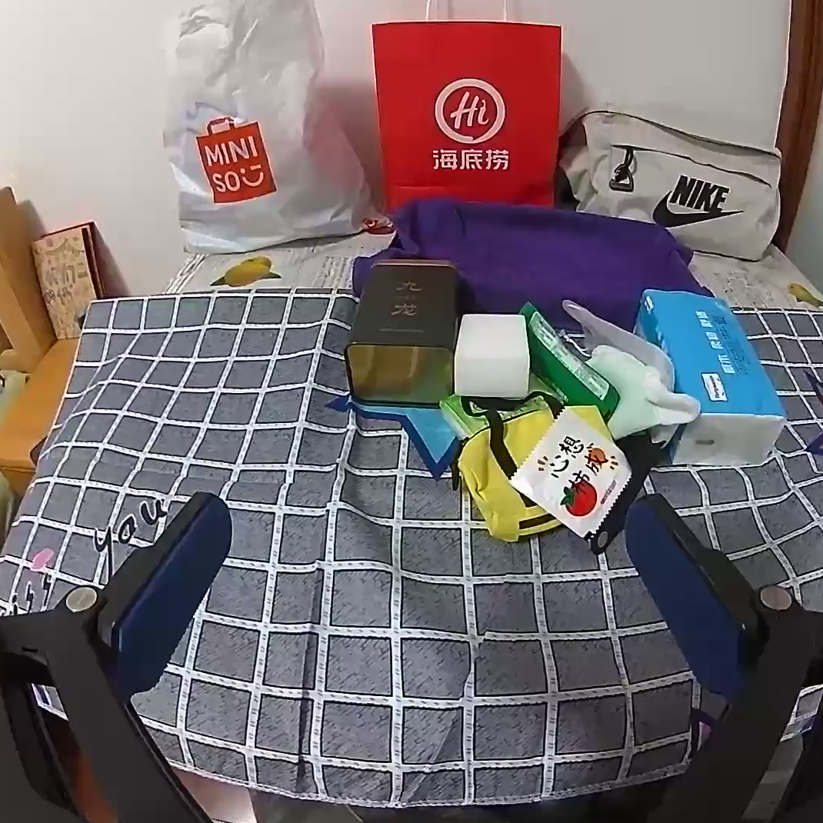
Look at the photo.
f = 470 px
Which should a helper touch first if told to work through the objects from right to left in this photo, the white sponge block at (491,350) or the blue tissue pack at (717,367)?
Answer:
the blue tissue pack
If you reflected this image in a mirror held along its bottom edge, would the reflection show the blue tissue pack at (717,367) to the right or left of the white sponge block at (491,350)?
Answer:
right
